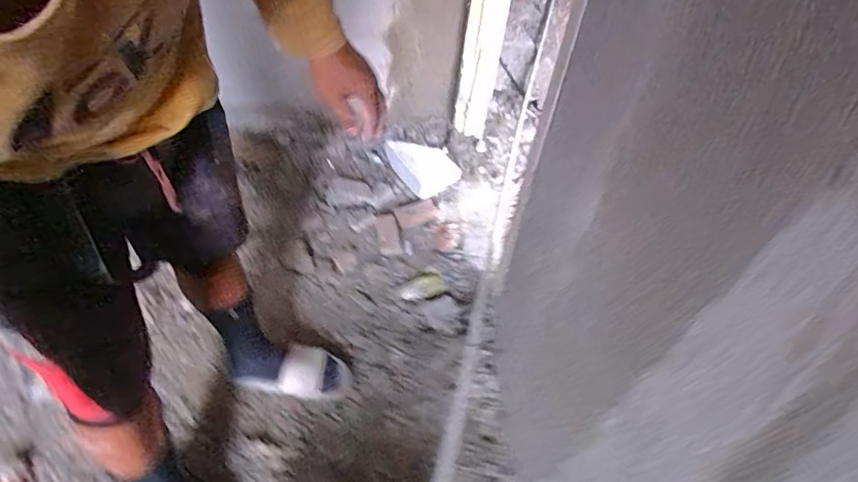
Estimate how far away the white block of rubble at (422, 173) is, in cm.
154.8
